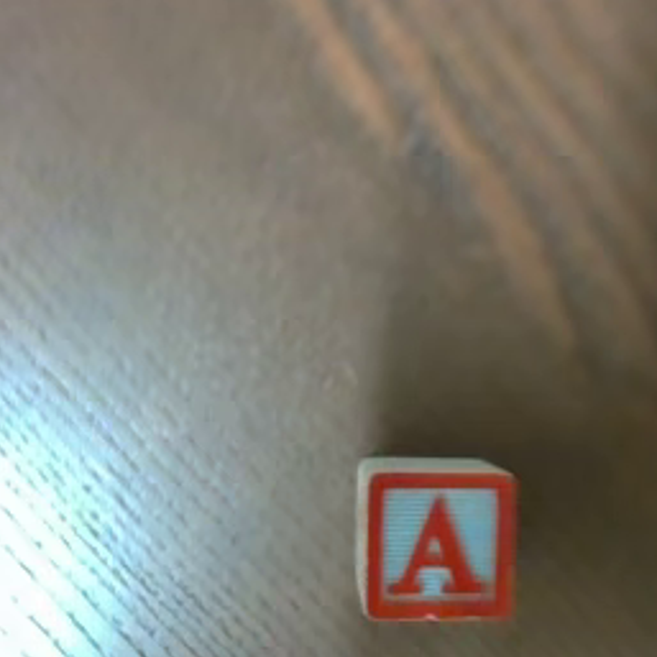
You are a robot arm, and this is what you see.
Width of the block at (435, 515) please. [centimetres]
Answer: 3.1 cm, roughly.
